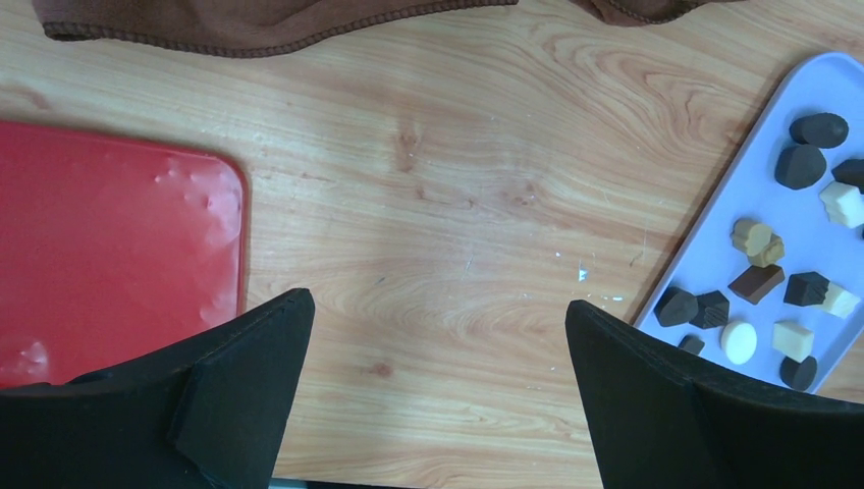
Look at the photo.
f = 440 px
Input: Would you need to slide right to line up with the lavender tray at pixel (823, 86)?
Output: yep
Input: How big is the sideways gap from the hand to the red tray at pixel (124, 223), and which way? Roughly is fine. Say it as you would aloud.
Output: twenty centimetres left
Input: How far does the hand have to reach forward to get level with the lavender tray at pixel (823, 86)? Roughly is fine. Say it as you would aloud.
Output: twenty-three centimetres
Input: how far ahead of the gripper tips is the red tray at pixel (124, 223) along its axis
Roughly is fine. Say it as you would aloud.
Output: ten centimetres
